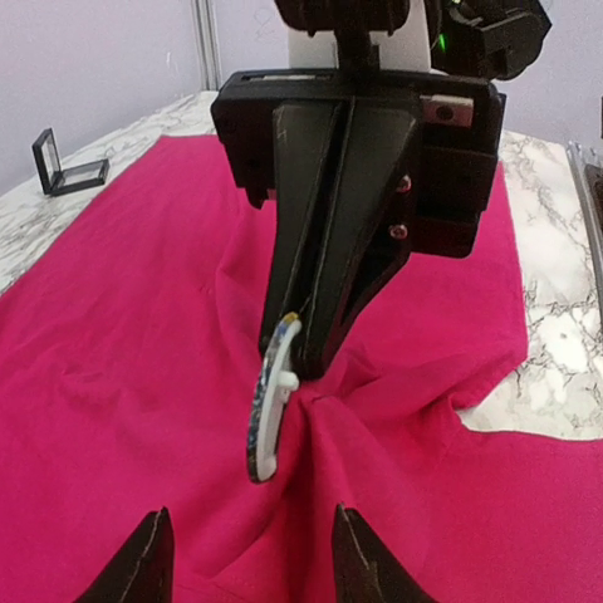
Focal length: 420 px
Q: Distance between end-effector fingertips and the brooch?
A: 3.4 centimetres in a straight line.
